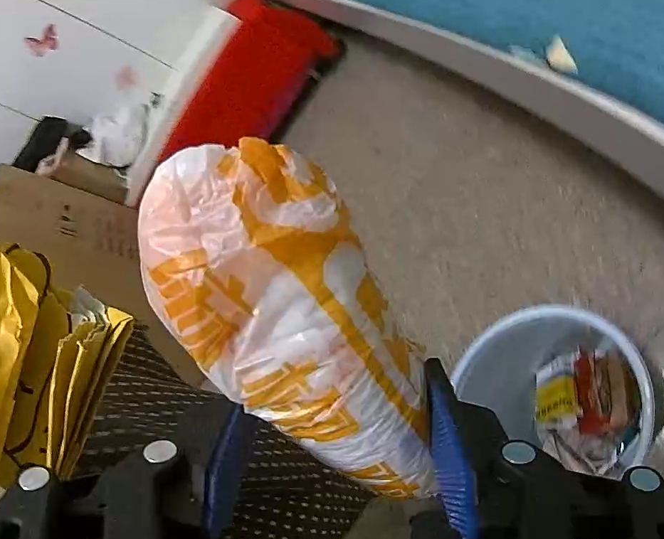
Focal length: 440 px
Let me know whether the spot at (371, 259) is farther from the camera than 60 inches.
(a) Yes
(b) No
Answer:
(b) No
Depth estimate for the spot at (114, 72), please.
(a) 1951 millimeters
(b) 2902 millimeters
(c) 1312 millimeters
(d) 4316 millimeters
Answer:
(c) 1312 millimeters
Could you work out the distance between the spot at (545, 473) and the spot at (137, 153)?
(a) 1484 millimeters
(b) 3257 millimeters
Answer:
(a) 1484 millimeters
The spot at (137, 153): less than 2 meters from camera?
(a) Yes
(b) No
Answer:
(a) Yes
